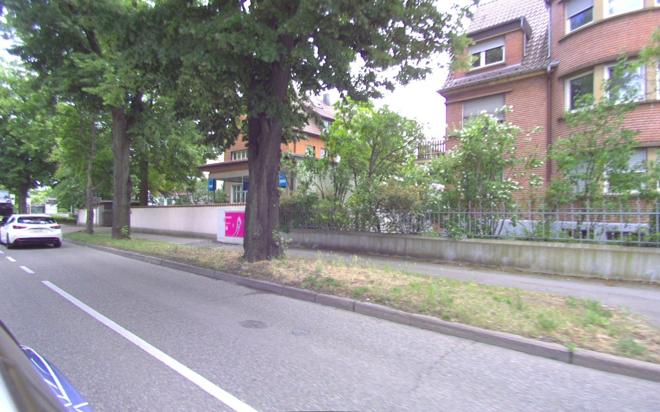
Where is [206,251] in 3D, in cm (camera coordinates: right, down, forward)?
(-418, 161, 1212)

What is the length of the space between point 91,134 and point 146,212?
572 centimetres

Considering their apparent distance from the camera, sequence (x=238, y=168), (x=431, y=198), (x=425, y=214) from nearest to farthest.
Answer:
(x=431, y=198), (x=425, y=214), (x=238, y=168)

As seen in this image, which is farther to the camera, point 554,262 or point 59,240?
point 59,240

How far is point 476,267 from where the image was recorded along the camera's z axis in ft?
29.1

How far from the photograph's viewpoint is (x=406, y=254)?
10552mm

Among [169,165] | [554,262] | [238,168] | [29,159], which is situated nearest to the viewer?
[554,262]

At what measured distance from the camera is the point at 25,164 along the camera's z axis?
3540cm

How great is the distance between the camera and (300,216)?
14.3m

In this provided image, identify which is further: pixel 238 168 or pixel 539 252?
pixel 238 168

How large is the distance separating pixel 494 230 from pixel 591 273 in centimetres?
223

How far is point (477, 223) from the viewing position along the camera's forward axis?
381 inches

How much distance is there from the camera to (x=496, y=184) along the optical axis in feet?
30.9

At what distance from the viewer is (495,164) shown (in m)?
10.4

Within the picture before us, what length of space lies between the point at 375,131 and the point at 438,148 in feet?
18.0

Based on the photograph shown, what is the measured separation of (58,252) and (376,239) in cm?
1219

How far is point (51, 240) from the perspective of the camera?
13.9 m

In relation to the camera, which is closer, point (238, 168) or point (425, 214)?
point (425, 214)

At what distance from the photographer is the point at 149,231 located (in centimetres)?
2332

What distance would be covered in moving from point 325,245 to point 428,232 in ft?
13.1

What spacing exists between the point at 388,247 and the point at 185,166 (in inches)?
917

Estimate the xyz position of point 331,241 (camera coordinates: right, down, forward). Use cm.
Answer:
(23, 130, 1258)

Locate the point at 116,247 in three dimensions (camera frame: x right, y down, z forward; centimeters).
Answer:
(-847, 166, 1391)
